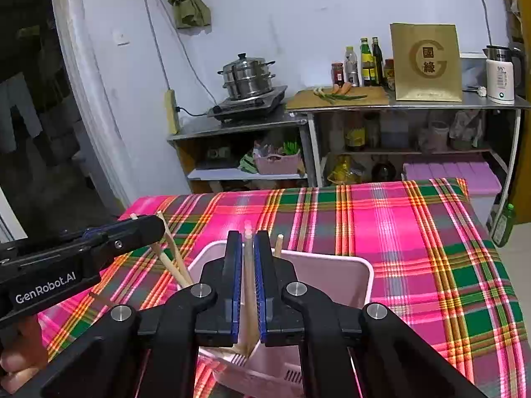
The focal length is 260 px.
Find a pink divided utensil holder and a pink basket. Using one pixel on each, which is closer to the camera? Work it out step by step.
Pink divided utensil holder: at (269, 376), depth ~ 13.2 cm
Pink basket: at (273, 164), depth ~ 118.5 cm
Compare the depths: 13.2 < 118.5
Answer: pink divided utensil holder
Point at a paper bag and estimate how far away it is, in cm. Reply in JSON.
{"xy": [427, 62], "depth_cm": 71.2}
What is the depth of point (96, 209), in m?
2.18
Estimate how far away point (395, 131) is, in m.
1.17
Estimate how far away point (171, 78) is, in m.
1.31
